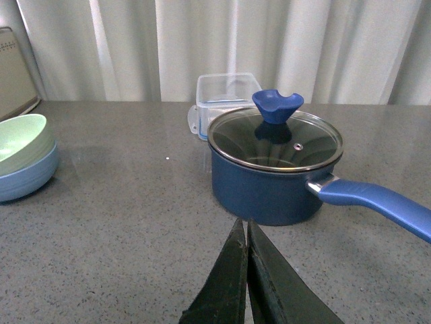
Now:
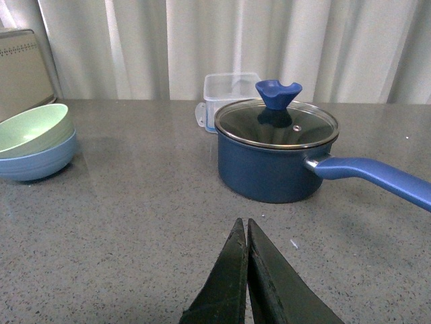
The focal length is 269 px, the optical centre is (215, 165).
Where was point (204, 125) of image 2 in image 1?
[197, 131]
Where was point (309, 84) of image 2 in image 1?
[308, 84]
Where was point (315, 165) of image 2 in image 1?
[318, 189]
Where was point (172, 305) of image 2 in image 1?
out of view
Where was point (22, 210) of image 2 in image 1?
out of view
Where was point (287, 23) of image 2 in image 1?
[284, 21]
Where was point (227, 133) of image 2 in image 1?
[222, 152]
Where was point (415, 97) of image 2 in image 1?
[416, 97]
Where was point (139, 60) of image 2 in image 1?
[127, 60]
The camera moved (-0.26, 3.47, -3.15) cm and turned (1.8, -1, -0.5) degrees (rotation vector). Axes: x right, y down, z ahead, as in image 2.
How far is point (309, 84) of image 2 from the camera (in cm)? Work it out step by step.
Same point in image 1: (308, 84)
Lens distortion: small
Corrected for the turn = (308, 84) rotated by (-1.8, 1, 0.5) degrees = (313, 93)
Disparity in y = 93 - 84 = 9 px, too small to triangulate
Estimated depth ≈ 69.9 cm
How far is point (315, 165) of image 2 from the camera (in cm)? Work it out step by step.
Same point in image 1: (318, 189)
Lens distortion: small
Corrected for the turn = (318, 189) rotated by (-1.8, 1, 0.5) degrees = (324, 199)
Disparity in y = 199 - 165 = 34 px
Pixels from centre = 199 - 165 = 34 px
Depth = (focal length · move down - pixels from centre · move ahead) / disparity = (269 · 3.47 - 34 · (-3.15)) / 34 = (933.43 - (-107.1)) / 34 = 1040.53 / 34 = 30.6 cm
